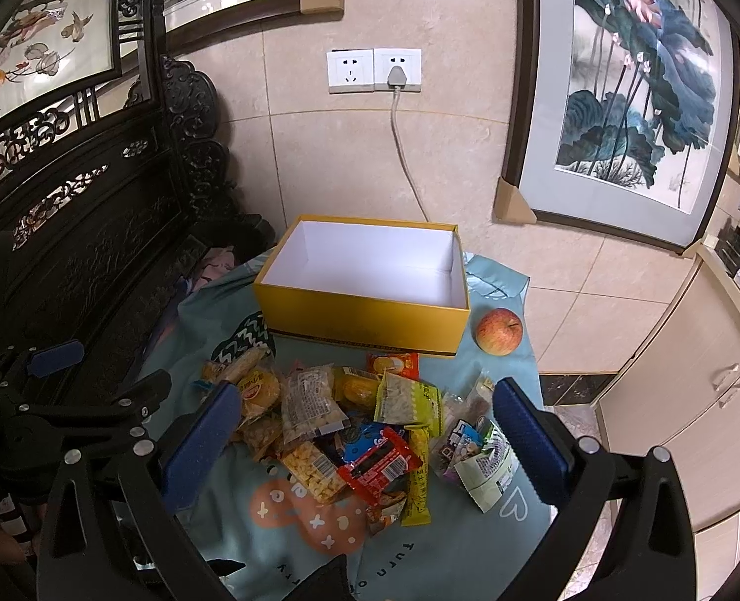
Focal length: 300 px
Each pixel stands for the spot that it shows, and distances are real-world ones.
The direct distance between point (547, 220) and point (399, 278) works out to 34.6 cm.
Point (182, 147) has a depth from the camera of 48.2 cm.
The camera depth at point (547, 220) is 54.8 cm.
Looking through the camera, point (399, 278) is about 62.4 cm away.
